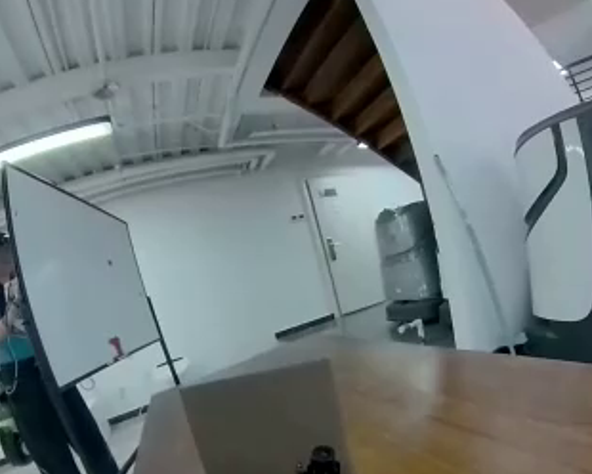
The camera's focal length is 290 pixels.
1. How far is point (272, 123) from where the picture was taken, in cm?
319 cm.
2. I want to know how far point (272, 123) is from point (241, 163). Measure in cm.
61 cm.
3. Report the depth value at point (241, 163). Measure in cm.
352 cm.
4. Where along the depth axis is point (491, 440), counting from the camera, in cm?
19 cm.
